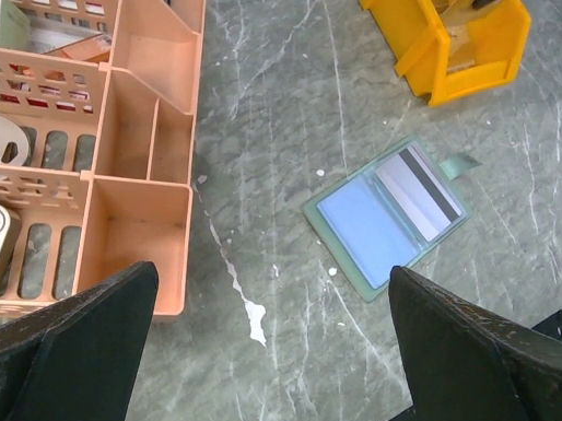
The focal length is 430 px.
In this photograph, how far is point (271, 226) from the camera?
0.38 metres

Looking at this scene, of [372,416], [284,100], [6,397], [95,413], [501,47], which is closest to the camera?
[6,397]

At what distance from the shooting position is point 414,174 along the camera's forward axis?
1.394 ft

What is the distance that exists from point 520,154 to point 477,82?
0.10m

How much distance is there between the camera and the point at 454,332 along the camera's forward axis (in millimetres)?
102

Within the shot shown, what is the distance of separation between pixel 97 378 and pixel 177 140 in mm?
284

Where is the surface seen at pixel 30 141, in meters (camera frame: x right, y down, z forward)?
(-0.201, -0.055, 0.339)

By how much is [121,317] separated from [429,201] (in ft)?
1.17

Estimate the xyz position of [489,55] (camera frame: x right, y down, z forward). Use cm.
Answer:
(23.4, -17.4, 48.4)

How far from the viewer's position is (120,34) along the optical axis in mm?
319

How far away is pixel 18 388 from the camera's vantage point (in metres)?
0.07

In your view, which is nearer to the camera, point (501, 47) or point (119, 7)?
point (119, 7)

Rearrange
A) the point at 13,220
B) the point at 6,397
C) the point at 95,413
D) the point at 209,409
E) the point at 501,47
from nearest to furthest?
1. the point at 6,397
2. the point at 95,413
3. the point at 13,220
4. the point at 209,409
5. the point at 501,47

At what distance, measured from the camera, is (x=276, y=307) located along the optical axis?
1.186 ft

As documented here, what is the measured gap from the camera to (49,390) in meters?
0.08

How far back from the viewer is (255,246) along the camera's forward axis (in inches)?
14.68

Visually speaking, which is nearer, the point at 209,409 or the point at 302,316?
the point at 209,409

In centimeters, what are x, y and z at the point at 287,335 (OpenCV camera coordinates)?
(0.5, 10.5, 35.7)

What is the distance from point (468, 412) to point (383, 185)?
33.1cm

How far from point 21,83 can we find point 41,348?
12.39 inches

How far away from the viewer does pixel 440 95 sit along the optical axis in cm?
43.6

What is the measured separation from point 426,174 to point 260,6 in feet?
0.81
